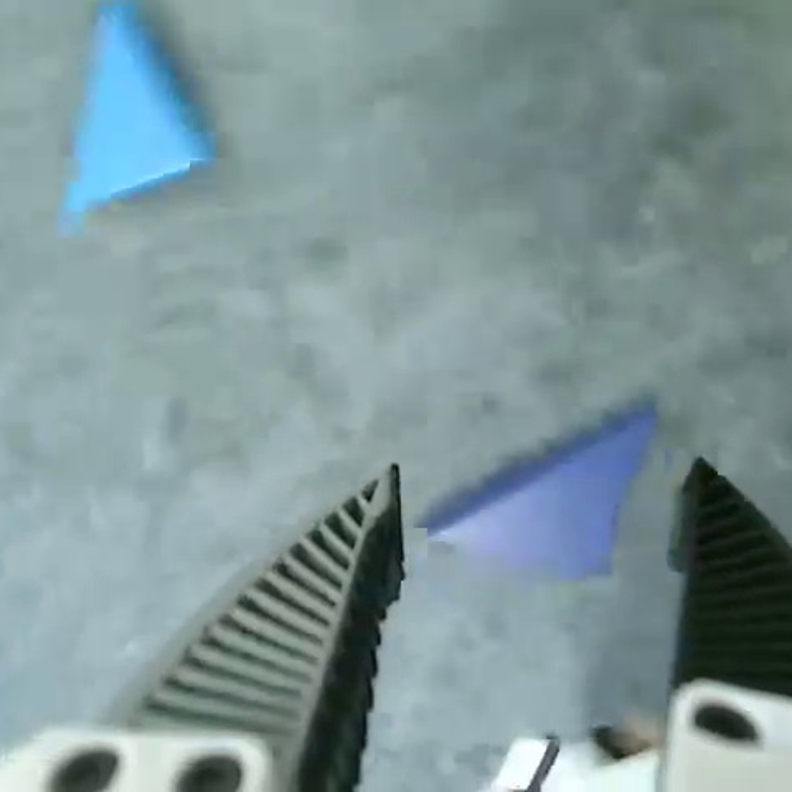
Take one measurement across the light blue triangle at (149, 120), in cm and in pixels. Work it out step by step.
Physical size ~ 2.8 cm
Edge pixels: (82, 109), (214, 131)
Size in the image = sqrt((214 - 82)**2 + (131 - 109)**2) = 134 px
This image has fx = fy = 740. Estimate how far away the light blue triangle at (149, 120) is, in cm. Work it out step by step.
Depth = focal length * physical size / size in the image = 740 * 2.8 / 134 = 15.5 cm
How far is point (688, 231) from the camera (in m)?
0.17
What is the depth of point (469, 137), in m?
0.16
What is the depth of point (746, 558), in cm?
10.3
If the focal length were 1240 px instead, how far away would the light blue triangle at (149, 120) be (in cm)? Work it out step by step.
Depth = focal length * physical size / size in the image = 1240 * 2.8 / 134 = 25.9 cm
